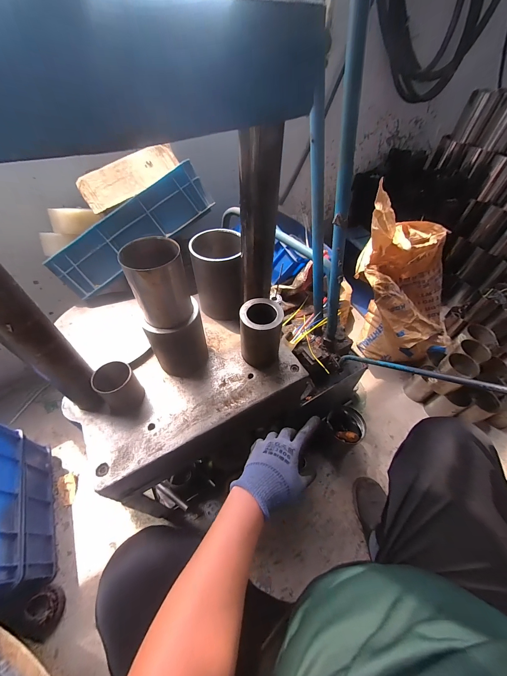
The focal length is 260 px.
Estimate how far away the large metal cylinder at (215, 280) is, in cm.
62.9
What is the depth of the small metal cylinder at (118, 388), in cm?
50.9
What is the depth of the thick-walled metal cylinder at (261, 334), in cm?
56.3
